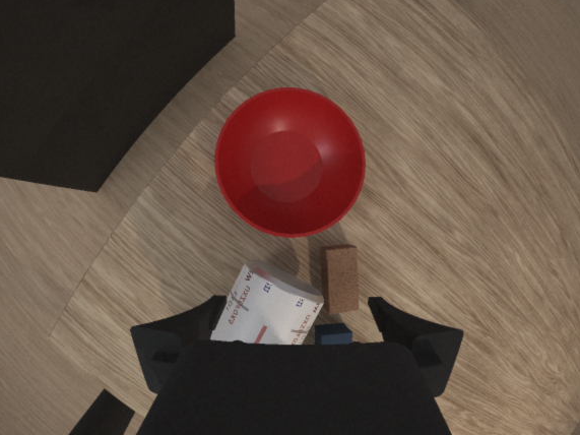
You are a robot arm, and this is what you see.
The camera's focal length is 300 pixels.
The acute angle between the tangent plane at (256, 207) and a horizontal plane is 50°.
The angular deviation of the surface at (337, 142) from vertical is 39°.
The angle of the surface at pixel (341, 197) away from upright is 30°.
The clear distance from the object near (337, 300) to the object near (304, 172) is 0.9 inches.
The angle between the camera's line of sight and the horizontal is 82°.
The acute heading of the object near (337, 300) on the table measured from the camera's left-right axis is 86°.
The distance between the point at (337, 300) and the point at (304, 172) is 4.9 inches.
